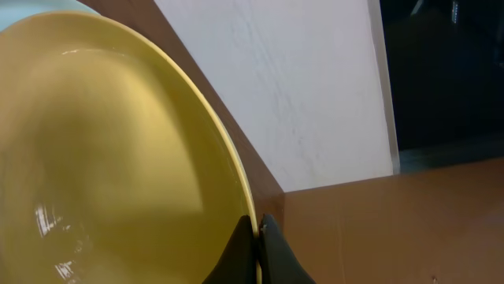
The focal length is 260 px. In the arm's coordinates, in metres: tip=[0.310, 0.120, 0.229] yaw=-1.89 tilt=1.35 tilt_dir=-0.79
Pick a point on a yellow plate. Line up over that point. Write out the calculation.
Yellow plate: pixel (124, 192)
Going straight down, the gripper lands at: (66, 258)
Offset right in the picture ≈ -0.009 m, after correcting for the viewing angle (in raw pixels, the point is right of the landing spot)
Offset up in the picture ≈ 0.028 m
Picture right, in the arm's axes = (cos(yaw), sin(yaw)) = (cos(-1.89), sin(-1.89)) = (-0.314, -0.949)
Picture up, in the arm's axes = (-sin(yaw), cos(yaw)) = (0.949, -0.314)
Move = offset right × picture right + offset up × picture up = -0.009 × (-0.314, -0.949) + 0.028 × (0.949, -0.314) = (0.029, 0.000) m
Goal = tip + move = (0.310, 0.120) + (0.029, 0.000) = (0.339, 0.120) m
Length of the move = √(0.029² + 0.000²) = 0.029 m
Lined up already (within 0.02 m)? 0.029 ≥ 0.02, so no
